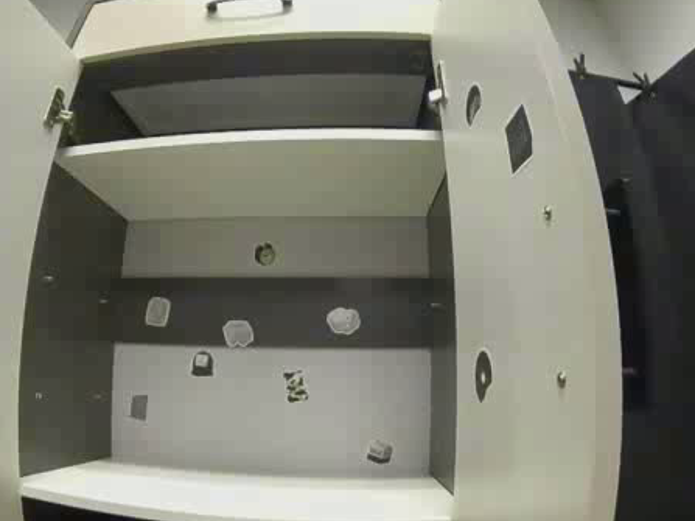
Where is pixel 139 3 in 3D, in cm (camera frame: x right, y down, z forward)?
(-29.7, -44.3, 60.0)

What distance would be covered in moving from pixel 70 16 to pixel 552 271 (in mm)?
2216

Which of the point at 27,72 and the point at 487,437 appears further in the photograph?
the point at 27,72

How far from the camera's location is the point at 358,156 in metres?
0.592

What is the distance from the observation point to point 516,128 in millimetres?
318

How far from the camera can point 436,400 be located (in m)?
0.717

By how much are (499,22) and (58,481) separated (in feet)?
2.373

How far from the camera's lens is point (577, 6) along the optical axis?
1.840 meters

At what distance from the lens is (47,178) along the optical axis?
0.525m

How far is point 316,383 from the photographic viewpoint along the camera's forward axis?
758 mm

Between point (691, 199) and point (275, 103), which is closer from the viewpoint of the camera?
point (275, 103)

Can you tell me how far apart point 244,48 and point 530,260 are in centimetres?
50.0

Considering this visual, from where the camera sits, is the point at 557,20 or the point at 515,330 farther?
the point at 557,20

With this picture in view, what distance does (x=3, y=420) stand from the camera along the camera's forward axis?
42.1 cm

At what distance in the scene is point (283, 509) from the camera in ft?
1.542

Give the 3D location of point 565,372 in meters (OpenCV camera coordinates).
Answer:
(0.115, 0.064, 0.237)

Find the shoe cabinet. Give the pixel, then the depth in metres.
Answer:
(263, 174), 0.642 metres

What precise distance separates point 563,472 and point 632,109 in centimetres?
128.6
